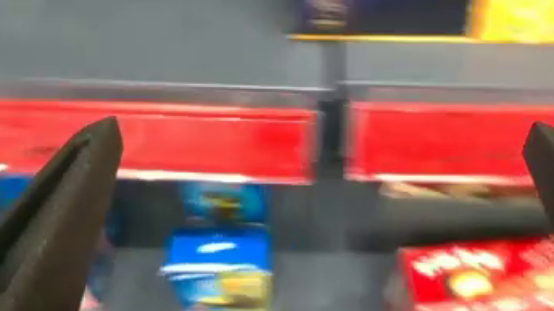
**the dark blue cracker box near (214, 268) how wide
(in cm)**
9.8

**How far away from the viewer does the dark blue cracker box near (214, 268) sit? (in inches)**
18.6

